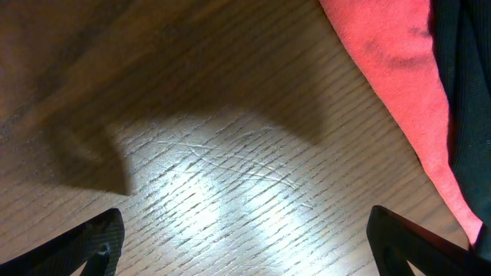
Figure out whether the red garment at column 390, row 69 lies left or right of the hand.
right
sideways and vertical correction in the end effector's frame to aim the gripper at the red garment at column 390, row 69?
right 62 mm, up 54 mm
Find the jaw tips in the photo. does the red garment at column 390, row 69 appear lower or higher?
higher
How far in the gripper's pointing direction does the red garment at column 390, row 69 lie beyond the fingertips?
36 mm
